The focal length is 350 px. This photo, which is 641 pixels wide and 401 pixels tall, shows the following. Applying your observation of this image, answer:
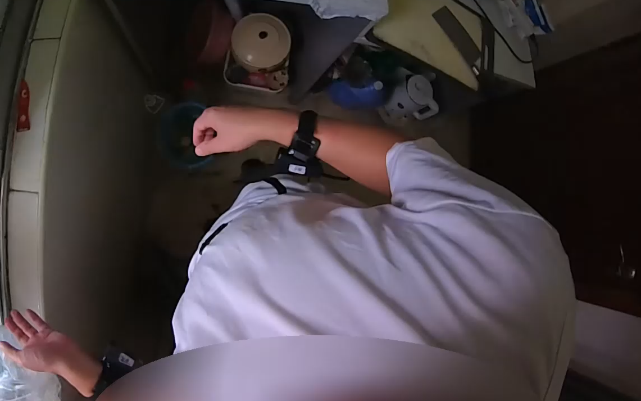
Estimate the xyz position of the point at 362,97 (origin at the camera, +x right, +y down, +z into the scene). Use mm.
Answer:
(179, -400, 1327)

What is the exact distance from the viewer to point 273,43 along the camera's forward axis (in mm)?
1111

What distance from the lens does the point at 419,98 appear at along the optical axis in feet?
4.06

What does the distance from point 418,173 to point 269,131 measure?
0.671 ft

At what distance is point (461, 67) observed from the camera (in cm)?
79.3

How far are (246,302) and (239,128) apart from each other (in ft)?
0.80

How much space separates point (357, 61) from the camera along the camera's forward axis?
3.910ft

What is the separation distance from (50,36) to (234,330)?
59.8cm

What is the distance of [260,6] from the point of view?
1.23 m

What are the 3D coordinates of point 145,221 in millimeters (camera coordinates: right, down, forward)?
(-653, 87, 1175)

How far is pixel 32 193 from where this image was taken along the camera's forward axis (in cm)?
43.7

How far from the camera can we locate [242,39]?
111.4 cm

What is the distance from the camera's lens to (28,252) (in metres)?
0.44

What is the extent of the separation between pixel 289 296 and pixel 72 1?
0.64 meters

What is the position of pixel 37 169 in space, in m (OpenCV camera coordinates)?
(-0.473, -0.047, 0.437)

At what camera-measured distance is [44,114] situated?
1.438 feet

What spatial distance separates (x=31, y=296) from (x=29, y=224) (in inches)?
5.31

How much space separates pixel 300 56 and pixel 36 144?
1.00 m
